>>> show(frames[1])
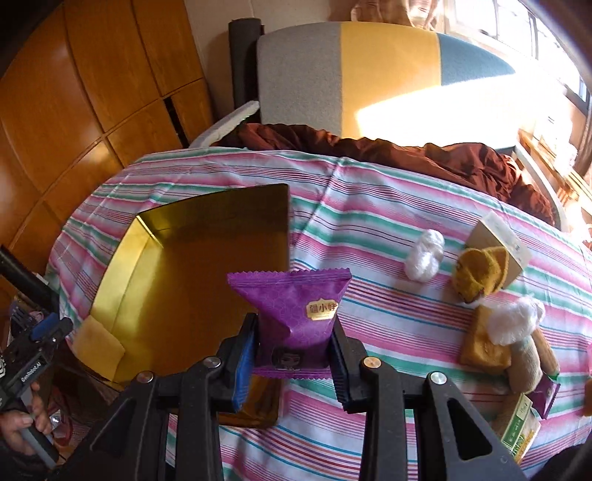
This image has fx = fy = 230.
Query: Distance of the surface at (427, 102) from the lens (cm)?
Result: around 58.5 centimeters
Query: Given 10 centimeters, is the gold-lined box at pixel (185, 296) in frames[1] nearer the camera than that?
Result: nope
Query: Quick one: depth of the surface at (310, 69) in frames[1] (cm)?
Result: around 67.5 centimeters
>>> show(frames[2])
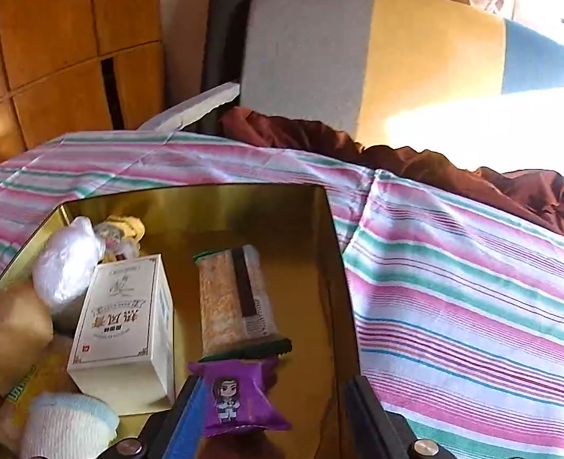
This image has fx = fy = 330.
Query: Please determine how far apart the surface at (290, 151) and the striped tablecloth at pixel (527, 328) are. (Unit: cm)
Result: around 39.1 centimeters
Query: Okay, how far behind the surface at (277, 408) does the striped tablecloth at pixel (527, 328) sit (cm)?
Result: around 5.2 centimeters
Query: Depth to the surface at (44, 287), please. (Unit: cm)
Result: around 17.3 centimeters
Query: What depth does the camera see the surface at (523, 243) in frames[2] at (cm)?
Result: around 34.1 centimeters
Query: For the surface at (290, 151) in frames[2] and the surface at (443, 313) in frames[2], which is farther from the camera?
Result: the surface at (290, 151) in frames[2]
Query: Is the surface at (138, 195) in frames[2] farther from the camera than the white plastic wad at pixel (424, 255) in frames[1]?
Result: yep
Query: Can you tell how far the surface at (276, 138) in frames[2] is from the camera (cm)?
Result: around 57.7 centimeters
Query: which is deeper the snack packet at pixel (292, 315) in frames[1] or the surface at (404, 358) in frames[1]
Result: the surface at (404, 358) in frames[1]
